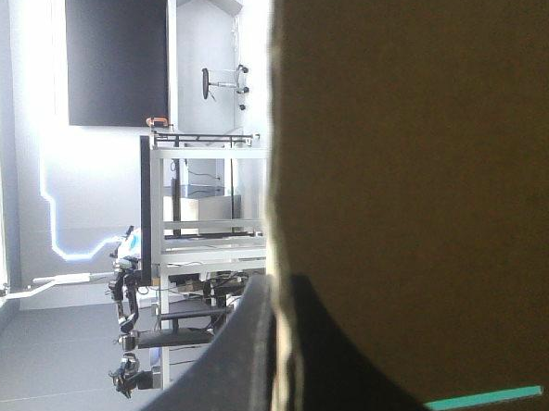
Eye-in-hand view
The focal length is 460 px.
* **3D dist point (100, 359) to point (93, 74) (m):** 2.3
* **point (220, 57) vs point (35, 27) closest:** point (35, 27)
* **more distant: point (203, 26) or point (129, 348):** point (203, 26)
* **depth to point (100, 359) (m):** 3.3
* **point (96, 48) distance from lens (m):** 3.8
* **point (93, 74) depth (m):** 3.9
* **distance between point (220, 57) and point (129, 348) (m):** 2.9
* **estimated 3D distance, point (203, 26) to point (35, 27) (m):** 1.4
